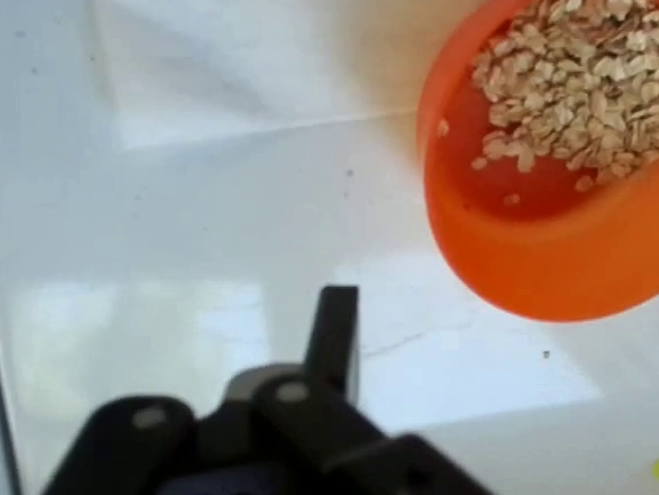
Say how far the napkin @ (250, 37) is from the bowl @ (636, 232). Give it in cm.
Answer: 16 cm
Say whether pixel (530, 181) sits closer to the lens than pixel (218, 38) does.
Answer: no
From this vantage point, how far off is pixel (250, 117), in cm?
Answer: 28 cm
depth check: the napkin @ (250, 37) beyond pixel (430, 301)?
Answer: no
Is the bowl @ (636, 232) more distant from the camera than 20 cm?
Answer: yes
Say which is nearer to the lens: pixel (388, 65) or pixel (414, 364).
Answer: pixel (388, 65)
